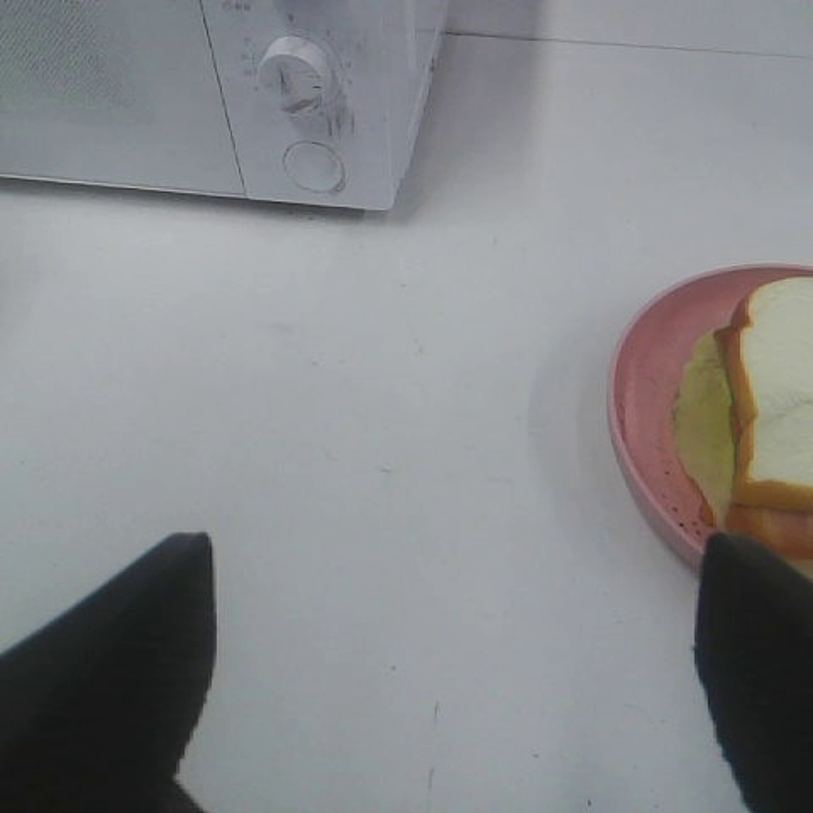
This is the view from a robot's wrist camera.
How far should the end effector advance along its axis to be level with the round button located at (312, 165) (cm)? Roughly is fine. 41 centimeters
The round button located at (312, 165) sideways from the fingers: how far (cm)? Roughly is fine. left 8 centimeters
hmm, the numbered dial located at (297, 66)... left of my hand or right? left
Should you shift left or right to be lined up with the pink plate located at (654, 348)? right
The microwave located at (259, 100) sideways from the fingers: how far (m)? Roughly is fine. left 0.10 meters
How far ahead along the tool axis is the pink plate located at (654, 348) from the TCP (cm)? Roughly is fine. 32 centimeters
